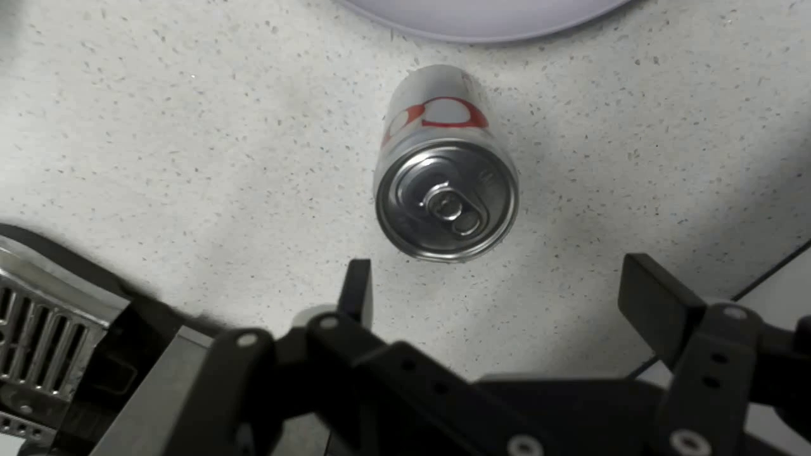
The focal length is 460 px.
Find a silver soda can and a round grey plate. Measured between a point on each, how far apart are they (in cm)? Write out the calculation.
Silver soda can: at (446, 176), depth ≈ 16.7 cm
Round grey plate: at (463, 21), depth ≈ 22.3 cm
Gap across the image ≈ 8.1 cm
Depth gap = 22.3 - 16.7 = 5.6 cm
Distance = sqrt(gap across the image^2 + depth gap^2) = sqrt(8.1^2 + 5.6^2) = 9.8 cm
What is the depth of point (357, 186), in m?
0.29
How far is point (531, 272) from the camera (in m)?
0.32
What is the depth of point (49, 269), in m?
0.29
